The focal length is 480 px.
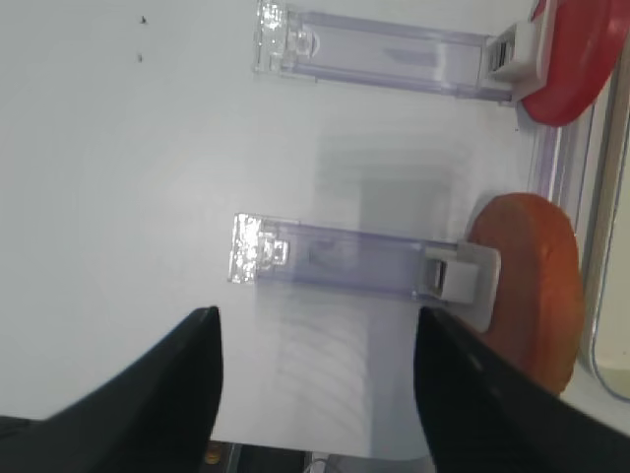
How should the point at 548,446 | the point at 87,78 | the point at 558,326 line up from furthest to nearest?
the point at 87,78
the point at 558,326
the point at 548,446

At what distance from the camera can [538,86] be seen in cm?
23.3

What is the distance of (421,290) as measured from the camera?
0.27 m

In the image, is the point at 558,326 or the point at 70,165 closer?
the point at 558,326

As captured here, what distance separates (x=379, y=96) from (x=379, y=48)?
2.6 cm

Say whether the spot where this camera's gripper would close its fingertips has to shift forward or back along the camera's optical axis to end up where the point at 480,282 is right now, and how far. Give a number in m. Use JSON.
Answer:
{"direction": "forward", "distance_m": 0.107}

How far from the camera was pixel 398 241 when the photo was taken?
273mm

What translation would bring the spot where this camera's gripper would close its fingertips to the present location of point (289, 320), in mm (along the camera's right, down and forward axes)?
(-16, 32, 155)

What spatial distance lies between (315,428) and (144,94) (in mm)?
212

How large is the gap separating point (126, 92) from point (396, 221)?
0.546 feet

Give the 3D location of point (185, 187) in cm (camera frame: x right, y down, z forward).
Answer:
(-7.3, -1.6, 27.1)

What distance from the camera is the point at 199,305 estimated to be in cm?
27.4

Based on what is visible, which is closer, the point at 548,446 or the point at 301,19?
the point at 548,446

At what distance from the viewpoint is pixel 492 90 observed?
0.27m

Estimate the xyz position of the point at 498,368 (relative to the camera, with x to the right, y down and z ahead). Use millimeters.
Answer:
(33, 28, 88)

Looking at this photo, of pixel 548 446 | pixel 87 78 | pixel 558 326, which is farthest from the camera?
pixel 87 78

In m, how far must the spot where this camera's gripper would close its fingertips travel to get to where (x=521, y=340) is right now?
0.11

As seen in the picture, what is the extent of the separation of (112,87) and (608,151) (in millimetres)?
278

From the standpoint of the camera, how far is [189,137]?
27.0 centimetres

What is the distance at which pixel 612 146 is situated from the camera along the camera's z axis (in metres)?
0.27

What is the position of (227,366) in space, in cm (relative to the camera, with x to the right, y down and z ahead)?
(-5.0, 8.5, 27.6)

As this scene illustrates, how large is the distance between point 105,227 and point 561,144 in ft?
0.85

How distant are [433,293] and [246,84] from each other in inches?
5.96

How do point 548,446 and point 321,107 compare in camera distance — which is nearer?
point 548,446

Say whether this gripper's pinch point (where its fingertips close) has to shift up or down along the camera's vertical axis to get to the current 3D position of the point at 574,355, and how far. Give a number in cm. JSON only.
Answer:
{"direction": "down", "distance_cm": 2.4}

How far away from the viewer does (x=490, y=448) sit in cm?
7.5

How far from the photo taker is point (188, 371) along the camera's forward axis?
93 mm
